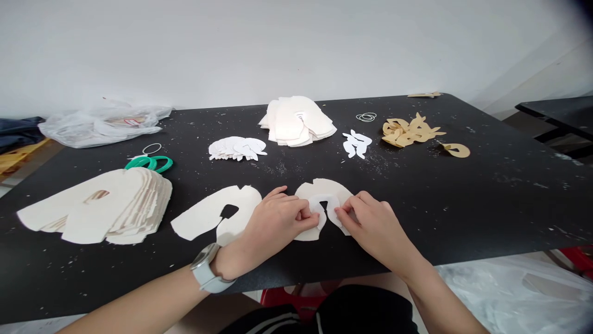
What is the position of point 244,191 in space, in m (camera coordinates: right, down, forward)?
(-0.105, 0.065, 0.284)

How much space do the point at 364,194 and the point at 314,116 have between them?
264mm

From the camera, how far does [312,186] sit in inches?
11.28

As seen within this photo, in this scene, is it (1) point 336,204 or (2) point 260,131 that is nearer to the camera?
(1) point 336,204

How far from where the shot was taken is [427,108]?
1.576 ft

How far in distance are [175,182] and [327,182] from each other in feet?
1.04

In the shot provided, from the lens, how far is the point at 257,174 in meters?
0.31

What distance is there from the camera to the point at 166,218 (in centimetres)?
25.3

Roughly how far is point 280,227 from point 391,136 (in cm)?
39.3

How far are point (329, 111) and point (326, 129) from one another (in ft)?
0.51

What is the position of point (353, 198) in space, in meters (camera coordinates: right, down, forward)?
(0.093, 0.072, 0.242)

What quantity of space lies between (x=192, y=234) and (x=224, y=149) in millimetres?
221

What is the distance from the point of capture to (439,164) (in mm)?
329

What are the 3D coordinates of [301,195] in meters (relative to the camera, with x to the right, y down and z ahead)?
(0.006, 0.073, 0.273)

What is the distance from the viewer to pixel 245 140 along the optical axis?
0.36 m

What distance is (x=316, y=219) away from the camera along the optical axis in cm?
22.9

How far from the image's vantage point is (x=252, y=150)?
1.142 ft

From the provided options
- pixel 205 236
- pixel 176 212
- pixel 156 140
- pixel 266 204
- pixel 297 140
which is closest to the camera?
pixel 266 204

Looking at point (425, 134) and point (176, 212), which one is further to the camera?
point (425, 134)

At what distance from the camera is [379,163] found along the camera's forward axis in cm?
32.9

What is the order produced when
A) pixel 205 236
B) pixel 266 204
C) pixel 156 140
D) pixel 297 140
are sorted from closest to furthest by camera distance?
pixel 266 204 < pixel 205 236 < pixel 297 140 < pixel 156 140

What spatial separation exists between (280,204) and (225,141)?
266mm

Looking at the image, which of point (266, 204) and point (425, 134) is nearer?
point (266, 204)
